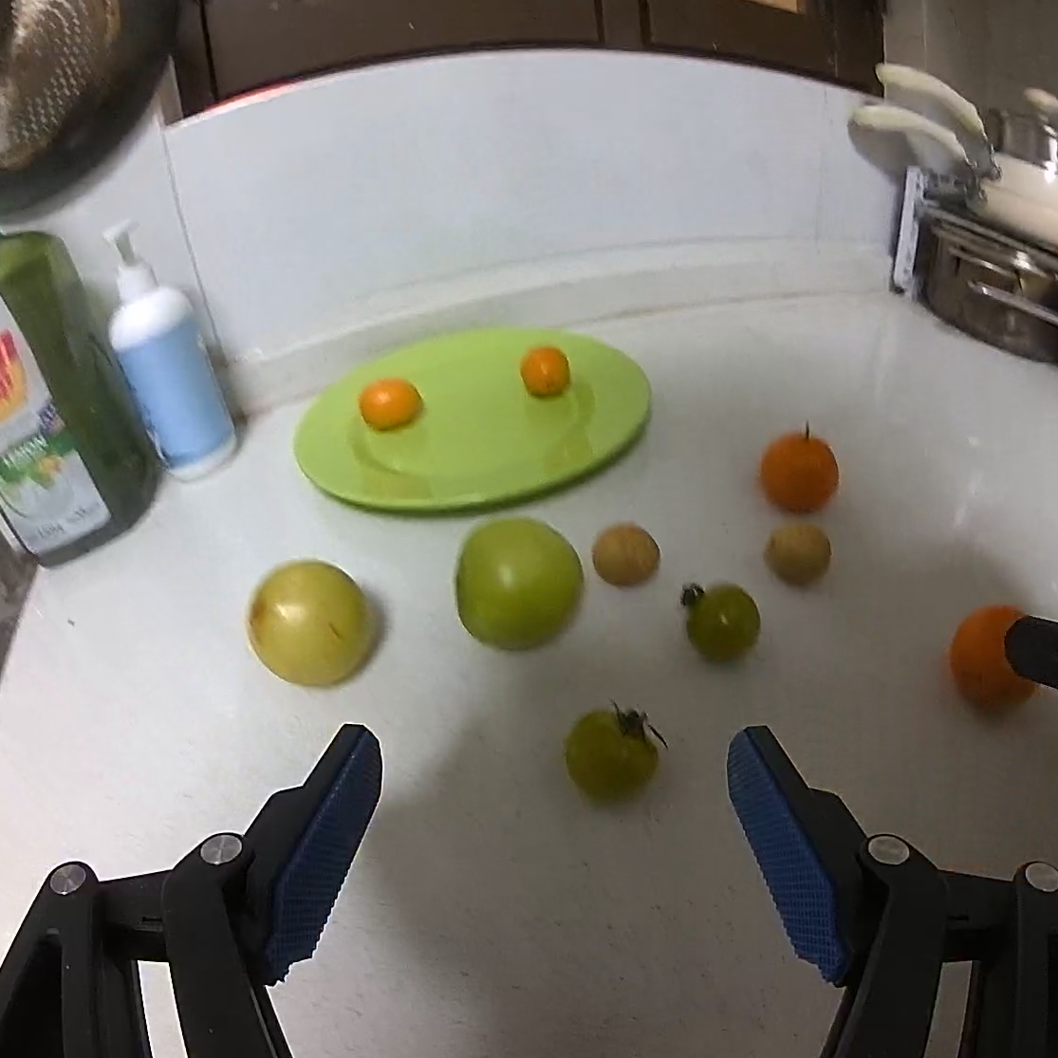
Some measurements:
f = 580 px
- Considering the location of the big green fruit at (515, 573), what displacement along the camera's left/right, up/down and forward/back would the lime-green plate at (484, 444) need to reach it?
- right by 27 millimetres, down by 78 millimetres, back by 131 millimetres
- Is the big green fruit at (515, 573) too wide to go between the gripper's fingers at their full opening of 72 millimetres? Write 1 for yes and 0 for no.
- 0
